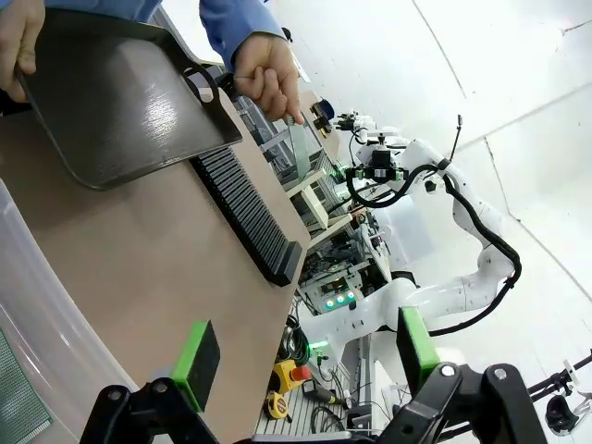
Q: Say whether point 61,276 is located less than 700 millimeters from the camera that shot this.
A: Yes
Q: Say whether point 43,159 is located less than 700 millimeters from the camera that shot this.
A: Yes
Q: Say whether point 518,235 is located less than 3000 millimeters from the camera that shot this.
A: No
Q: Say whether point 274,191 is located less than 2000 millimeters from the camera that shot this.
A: Yes
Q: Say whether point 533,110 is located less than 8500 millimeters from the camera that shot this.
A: Yes
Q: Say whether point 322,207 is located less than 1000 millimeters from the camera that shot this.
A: No
